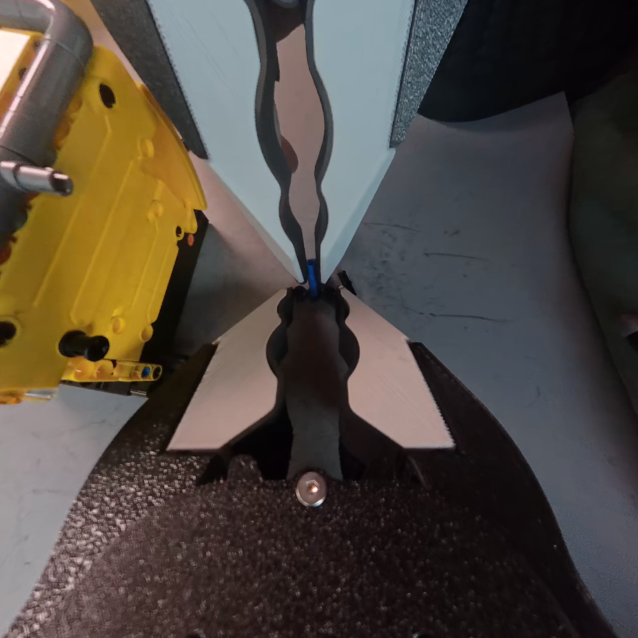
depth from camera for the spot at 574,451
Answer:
13.4 cm
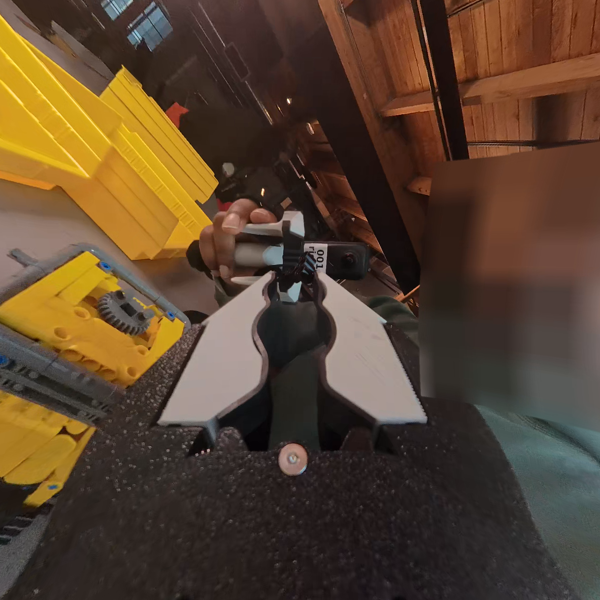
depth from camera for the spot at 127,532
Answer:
4.2 cm
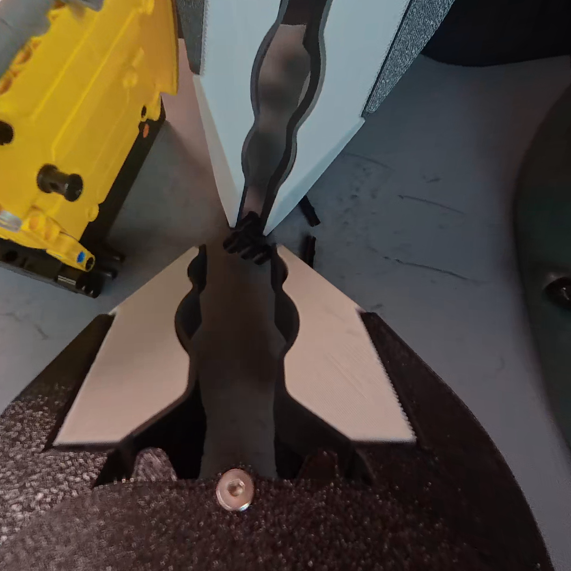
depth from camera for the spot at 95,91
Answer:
8.2 cm
